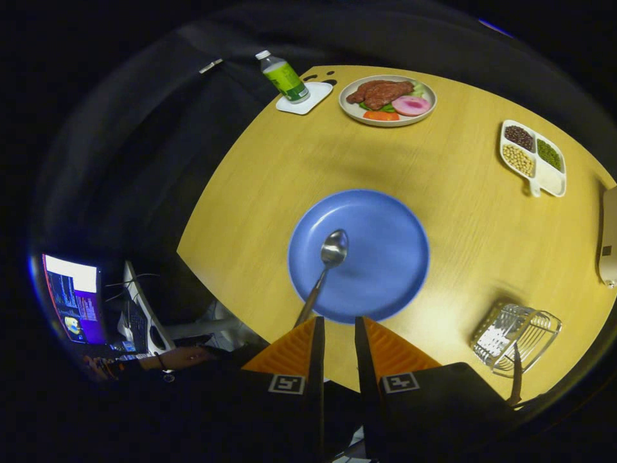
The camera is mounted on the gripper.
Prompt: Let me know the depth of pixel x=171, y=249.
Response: approx. 37.1 inches

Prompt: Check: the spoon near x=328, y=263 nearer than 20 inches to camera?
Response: yes

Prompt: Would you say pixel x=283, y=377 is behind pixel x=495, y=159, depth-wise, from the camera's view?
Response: no

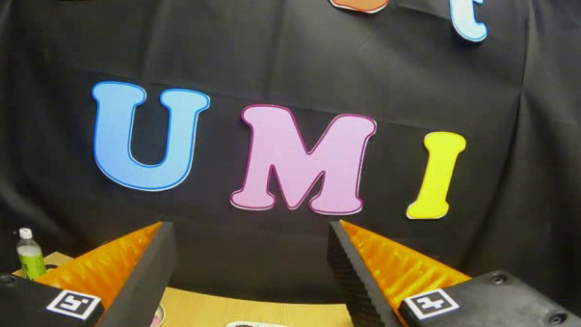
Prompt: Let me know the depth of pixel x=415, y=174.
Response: approx. 32.0 inches

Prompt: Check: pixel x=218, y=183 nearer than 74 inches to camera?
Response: yes

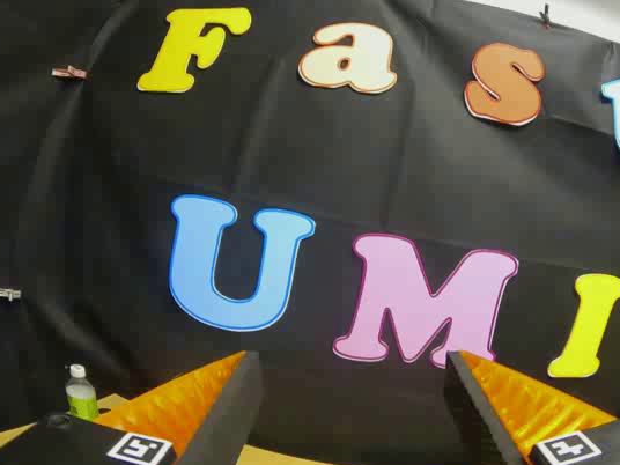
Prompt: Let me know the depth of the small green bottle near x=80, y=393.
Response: approx. 23.2 inches

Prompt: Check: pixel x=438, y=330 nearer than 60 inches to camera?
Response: yes

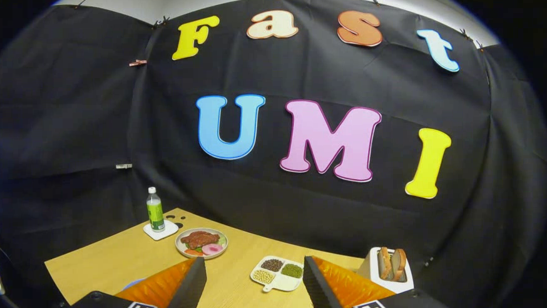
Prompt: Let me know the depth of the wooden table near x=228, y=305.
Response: approx. 15.3 inches

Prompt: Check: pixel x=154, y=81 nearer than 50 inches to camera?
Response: yes

